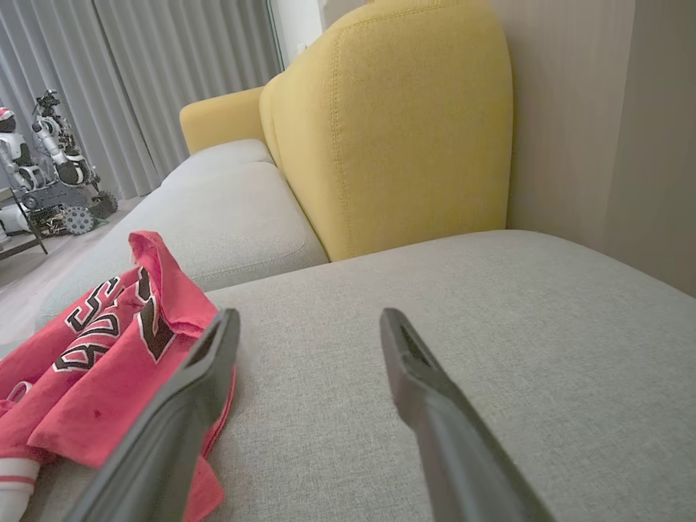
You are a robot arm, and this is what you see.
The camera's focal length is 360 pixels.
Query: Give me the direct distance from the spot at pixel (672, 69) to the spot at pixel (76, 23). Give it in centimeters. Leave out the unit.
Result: 392.6
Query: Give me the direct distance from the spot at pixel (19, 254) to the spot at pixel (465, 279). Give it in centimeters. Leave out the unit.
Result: 300.7
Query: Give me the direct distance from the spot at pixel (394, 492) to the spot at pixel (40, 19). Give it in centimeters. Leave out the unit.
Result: 416.1
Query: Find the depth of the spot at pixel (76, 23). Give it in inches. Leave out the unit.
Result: 110.0
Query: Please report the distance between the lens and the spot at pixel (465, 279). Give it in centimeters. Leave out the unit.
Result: 39.6
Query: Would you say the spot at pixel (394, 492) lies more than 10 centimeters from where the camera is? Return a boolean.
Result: true
